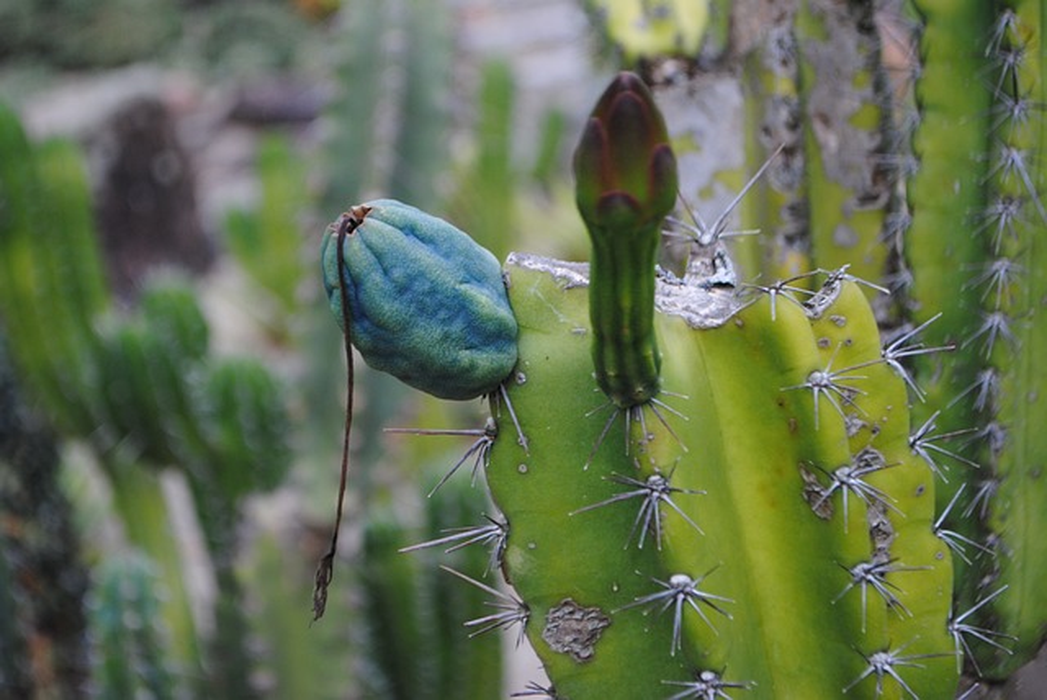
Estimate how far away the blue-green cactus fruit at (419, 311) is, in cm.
86.5
